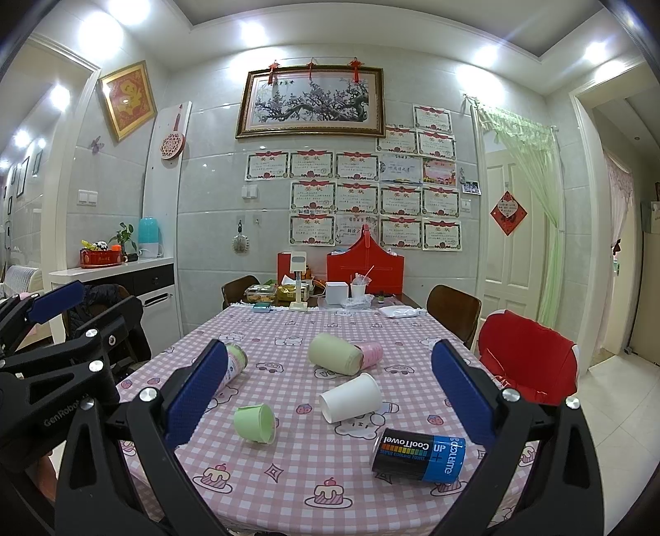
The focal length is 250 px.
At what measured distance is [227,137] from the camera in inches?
57.60

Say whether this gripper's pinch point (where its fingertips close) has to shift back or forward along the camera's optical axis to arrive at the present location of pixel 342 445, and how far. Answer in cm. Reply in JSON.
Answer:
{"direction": "forward", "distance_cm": 18.2}

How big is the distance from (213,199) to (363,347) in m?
1.423

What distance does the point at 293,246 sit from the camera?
1537 mm

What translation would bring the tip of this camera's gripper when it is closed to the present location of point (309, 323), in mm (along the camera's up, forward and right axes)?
(-150, 742, -68)

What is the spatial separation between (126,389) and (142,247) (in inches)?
54.13

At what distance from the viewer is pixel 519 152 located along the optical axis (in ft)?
4.461

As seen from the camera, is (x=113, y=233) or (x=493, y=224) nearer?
(x=113, y=233)

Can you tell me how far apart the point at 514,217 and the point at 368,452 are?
243.5 centimetres

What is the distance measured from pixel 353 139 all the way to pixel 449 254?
95.3 centimetres

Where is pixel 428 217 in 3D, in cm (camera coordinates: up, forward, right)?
(32.4, 149.1, 62.6)

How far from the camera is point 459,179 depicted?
4.760 feet

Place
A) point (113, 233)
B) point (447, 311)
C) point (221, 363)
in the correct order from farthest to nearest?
point (113, 233), point (447, 311), point (221, 363)

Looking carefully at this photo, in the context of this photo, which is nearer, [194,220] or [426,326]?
[426,326]

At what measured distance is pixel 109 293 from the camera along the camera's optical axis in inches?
33.12

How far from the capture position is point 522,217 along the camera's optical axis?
1.804 meters

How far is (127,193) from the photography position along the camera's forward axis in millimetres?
1324

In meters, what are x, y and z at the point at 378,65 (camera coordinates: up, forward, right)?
(1.450, 1.363, 0.354)

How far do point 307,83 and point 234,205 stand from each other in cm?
97.9

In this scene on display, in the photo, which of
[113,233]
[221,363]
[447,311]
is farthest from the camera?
[113,233]

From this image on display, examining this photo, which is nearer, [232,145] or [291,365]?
[291,365]

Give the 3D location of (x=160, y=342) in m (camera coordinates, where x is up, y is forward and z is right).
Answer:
(-0.474, 1.353, -1.092)

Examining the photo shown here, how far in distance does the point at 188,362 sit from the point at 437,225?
4.923 feet

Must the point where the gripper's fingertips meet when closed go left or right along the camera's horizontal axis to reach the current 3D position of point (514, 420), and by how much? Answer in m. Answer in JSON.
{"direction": "right", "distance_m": 0.057}

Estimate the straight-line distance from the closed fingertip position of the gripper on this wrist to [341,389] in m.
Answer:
0.294

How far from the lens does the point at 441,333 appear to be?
765mm

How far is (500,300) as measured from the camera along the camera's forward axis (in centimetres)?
206.7
